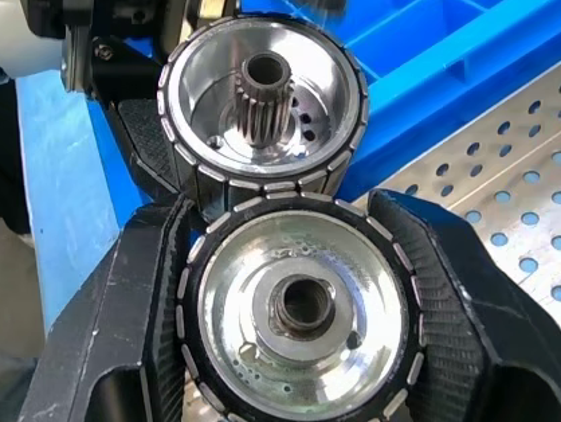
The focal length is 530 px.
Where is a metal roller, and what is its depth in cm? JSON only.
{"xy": [262, 102], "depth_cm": 8.4}
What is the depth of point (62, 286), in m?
0.27
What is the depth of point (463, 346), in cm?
6.2
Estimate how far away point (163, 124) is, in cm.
9.2
